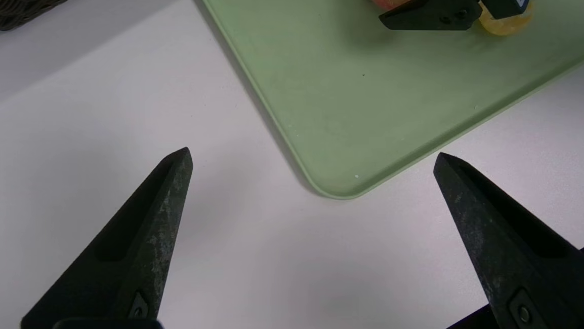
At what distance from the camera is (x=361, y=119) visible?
285 mm

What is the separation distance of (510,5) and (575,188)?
0.623 ft

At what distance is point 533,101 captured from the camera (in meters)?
0.289

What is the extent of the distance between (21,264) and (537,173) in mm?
458

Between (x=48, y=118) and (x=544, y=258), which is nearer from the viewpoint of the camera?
(x=544, y=258)

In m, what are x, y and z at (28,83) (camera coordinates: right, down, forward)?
(-0.232, -0.071, 0.283)

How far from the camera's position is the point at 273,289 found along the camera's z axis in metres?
0.279

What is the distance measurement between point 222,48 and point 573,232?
346 mm

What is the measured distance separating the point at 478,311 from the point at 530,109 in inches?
7.22

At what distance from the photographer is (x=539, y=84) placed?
289mm

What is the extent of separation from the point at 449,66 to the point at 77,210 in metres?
0.348

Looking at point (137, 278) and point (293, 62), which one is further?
point (293, 62)

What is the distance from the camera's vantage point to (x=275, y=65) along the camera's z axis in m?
0.286

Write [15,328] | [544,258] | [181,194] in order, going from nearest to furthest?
[544,258]
[181,194]
[15,328]

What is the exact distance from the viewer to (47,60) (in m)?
0.284

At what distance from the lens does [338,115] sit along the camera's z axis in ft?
0.935

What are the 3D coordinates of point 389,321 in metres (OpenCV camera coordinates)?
(0.085, 0.136, 0.279)

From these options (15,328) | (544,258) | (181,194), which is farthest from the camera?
(15,328)

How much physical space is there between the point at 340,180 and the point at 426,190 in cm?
7.5

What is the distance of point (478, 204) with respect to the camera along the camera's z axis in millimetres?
94

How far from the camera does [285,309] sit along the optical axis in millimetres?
278

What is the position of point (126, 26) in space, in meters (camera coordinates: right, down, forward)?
(-0.146, -0.121, 0.287)
